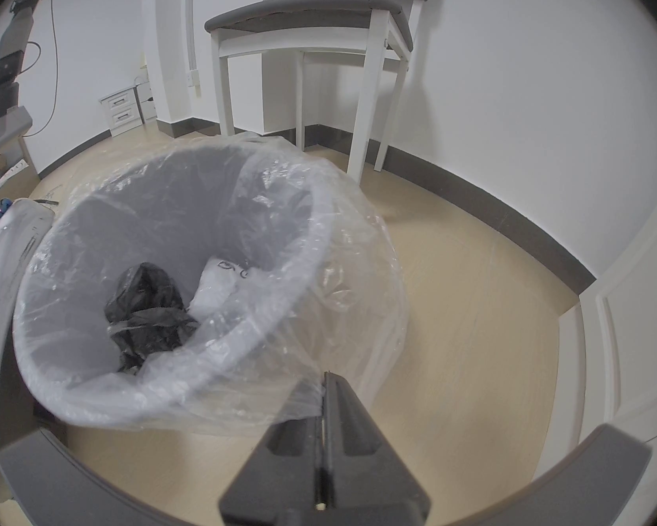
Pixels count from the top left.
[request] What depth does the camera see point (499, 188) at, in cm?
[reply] 50.1 cm
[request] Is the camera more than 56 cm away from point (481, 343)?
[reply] no
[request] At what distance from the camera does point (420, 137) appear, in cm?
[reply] 58.5 cm
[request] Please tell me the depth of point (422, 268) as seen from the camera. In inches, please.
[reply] 16.3 in
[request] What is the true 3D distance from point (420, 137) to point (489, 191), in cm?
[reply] 27.9 cm
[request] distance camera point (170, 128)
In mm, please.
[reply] 911 mm
